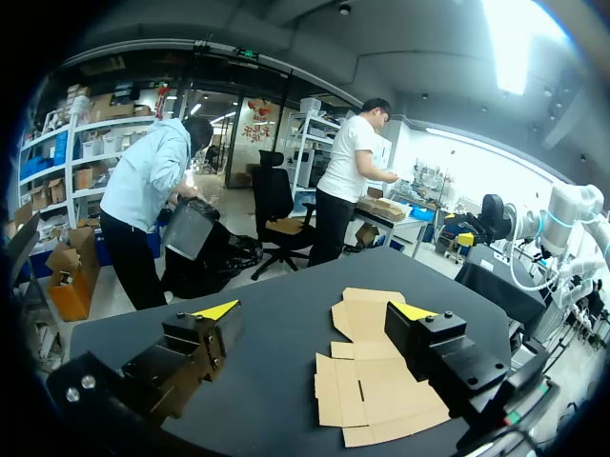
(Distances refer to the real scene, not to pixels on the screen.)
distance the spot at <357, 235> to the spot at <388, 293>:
1789 mm
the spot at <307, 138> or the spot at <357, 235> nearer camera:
The spot at <357, 235>
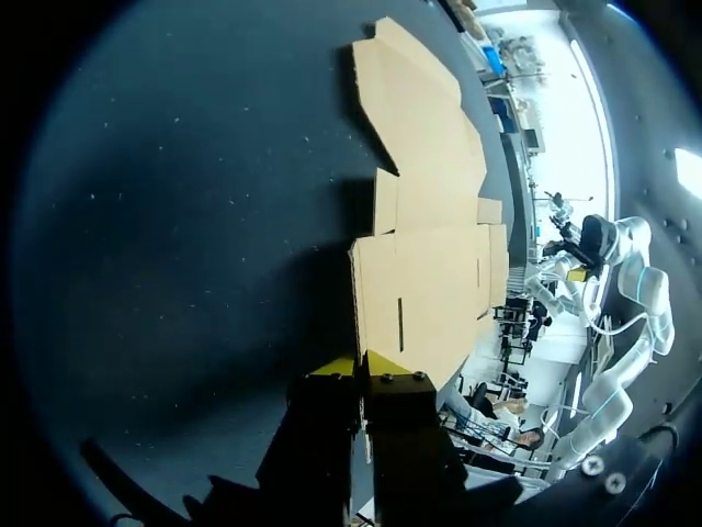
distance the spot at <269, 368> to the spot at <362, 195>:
108 mm
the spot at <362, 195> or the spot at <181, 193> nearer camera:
The spot at <181, 193>
